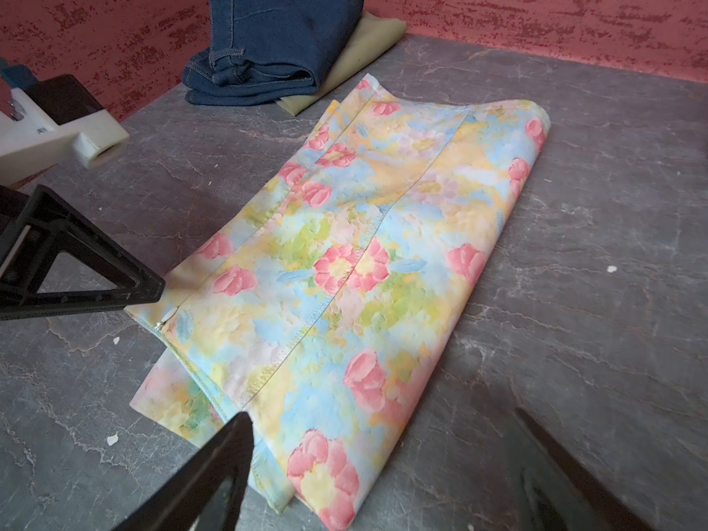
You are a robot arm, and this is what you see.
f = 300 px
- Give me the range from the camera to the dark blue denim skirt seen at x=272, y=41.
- 400 mm
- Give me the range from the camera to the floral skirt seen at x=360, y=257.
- 252 mm
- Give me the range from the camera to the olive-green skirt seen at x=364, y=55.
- 437 mm
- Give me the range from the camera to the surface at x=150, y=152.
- 431 mm
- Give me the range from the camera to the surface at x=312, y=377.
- 209 mm
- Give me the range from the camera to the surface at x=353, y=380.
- 200 mm
